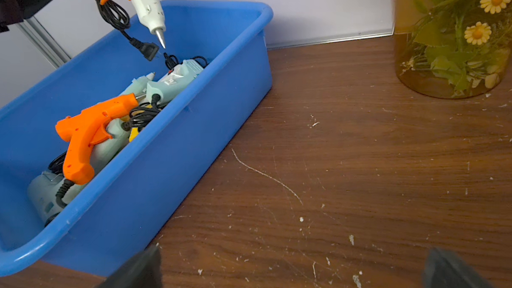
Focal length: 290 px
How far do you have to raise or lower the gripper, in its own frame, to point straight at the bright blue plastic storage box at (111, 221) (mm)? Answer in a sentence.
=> The gripper should go 143 mm down.
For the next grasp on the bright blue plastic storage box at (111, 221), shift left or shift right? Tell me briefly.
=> Left, judging by the image.
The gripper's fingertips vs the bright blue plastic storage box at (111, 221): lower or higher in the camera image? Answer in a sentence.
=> In the camera image, the gripper's fingertips appear lower than the bright blue plastic storage box at (111, 221).
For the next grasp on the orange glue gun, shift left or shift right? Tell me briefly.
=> Left, judging by the image.
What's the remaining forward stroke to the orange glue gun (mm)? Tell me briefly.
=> 268 mm or so.
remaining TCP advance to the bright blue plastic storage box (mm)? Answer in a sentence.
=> I'd say 149 mm.
